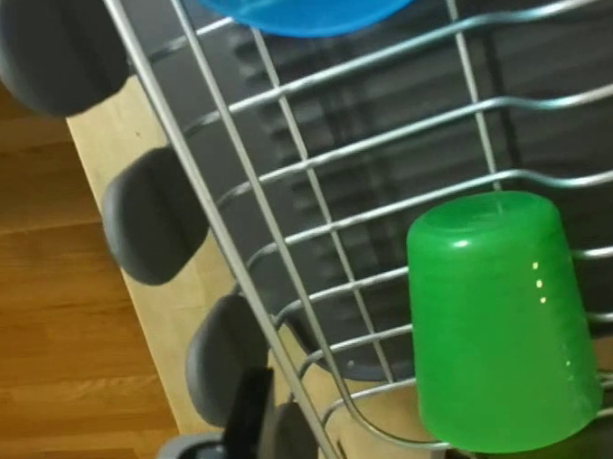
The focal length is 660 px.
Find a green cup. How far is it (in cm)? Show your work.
Position in the image: (503, 330)
Edge pixels: (468, 196), (521, 452)
Size in the image = sqrt((521 - 468)^2 + (452 - 196)^2) = 261 px
True size: about 10.2 cm
Depth = focal length * true size / size in the image = 660 * 10.2 / 261 = 25.8 cm
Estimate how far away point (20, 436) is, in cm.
179.4
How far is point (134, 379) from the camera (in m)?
1.641
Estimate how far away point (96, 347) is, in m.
1.597
